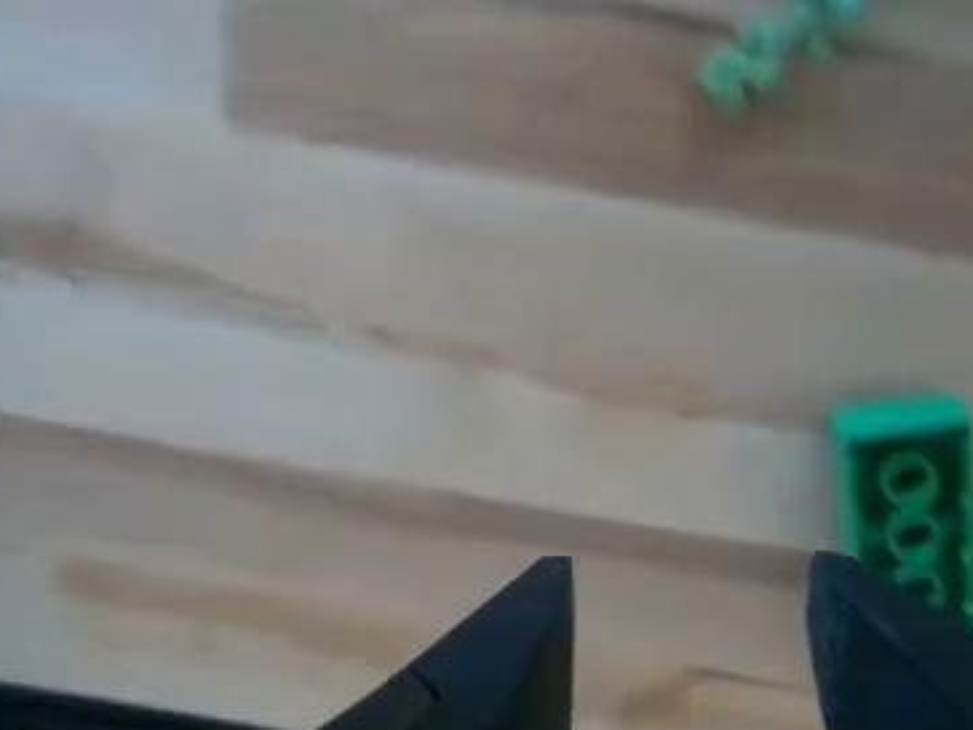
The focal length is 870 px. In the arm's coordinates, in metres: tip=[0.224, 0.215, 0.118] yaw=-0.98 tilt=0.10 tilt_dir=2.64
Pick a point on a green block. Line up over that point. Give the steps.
Green block: at (918, 504)
Spot straight below the gripper: (702, 317)
Error right in the picture ≈ 0.056 m
Error up in the picture ≈ -0.041 m
Picture right, in the arm's axes = (cos(yaw), sin(yaw)) = (cos(-0.98), sin(-0.98)) = (0.557, -0.830)
Picture up, in the arm's axes = (-sin(yaw), cos(yaw)) = (0.830, 0.557)
Move = error right × picture right + error up × picture up = 0.056 × (0.557, -0.830) + (-0.041) × (0.830, 0.557) = (-0.003, -0.069) m
New position = tip + move = (0.224, 0.215) + (-0.003, -0.069) = (0.221, 0.146) m
Length of the move = √((-0.003)² + (-0.069)²) = 0.069 m
Lined up to begin with (within 0.02 m)? 0.069 ≥ 0.02, so no
